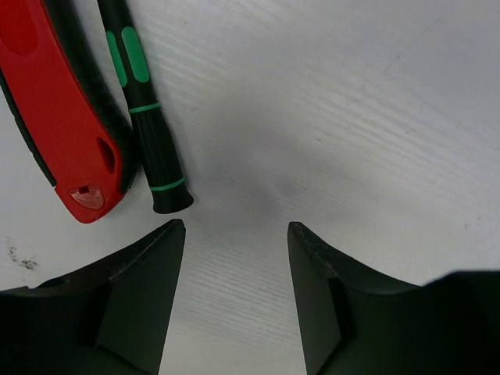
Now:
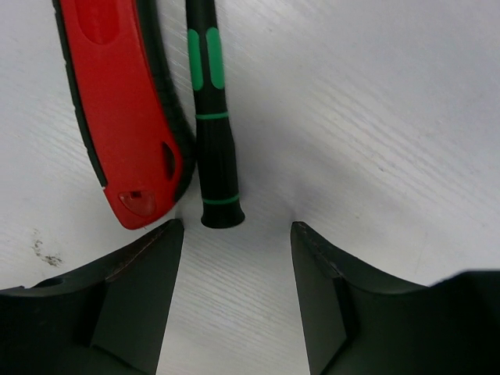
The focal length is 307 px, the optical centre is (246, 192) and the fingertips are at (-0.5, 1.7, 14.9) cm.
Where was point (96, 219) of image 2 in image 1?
[61, 219]
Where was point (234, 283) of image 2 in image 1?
[201, 266]
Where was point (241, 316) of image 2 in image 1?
[214, 298]
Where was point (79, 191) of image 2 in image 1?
[40, 195]
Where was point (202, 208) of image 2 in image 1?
[152, 196]
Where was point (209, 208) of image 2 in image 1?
[157, 194]
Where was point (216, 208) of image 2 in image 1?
[162, 194]
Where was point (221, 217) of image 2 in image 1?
[169, 202]
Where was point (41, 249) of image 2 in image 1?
[16, 255]
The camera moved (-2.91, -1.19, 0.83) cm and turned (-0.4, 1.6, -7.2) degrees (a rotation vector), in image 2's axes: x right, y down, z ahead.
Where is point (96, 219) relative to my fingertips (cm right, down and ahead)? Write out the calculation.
Match in image 1: (61, 219)
Lens distortion: small
Without the rotation = (61, 219) rotated by (0.4, -1.6, 7.2) degrees = (47, 193)
Disparity in x = 47 - 96 = -49 px
Pixels from centre = 47 - 246 = -199 px
Depth = (focal length * move right - pixels from centre * move ahead) / disparity = (307 * (-2.91) - (-199) * 0.83) / (-49) = (-893.37 - (-165.17)) / (-49) = -728.2 / (-49) = 14.9 cm
Right of the camera = (x - centre x) * depth / focal length = (96 - 246) * 14.9 / 307 = -7.3 cm
Down from the camera = (y - centre y) * depth / focal length = (219 - 192) * 14.9 / 307 = 1.3 cm
From the fingertips = (right, down, depth) - fingertips = (-7.3, 1.3, 14.9) - (-0.5, 1.7, 14.9) = (-6.8, -0.4, 0.0) cm
Between the fingers? no
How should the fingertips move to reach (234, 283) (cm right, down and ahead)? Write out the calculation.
Match in image 1: (201, 266)
Lens distortion: small
Without the rotation = (201, 266) rotated by (0.4, -1.6, 7.2) degrees = (183, 257)
Disparity in x = 183 - 234 = -51 px
Pixels from centre = 183 - 246 = -63 px
Depth = (focal length * move right - pixels from centre * move ahead) / disparity = (307 * (-2.91) - (-63) * 0.83) / (-51) = (-893.37 - (-52.29)) / (-51) = -841.08 / (-51) = 16.5 cm
Right of the camera = (x - centre x) * depth / focal length = (234 - 246) * 16.5 / 307 = -0.6 cm
Down from the camera = (y - centre y) * depth / focal length = (283 - 192) * 16.5 / 307 = 4.9 cm
From the fingertips = (right, down, depth) - fingertips = (-0.6, 4.9, 16.5) - (-0.5, 1.7, 14.9) = (-0.1, 3.2, 1.6) cm
Between the fingers? no
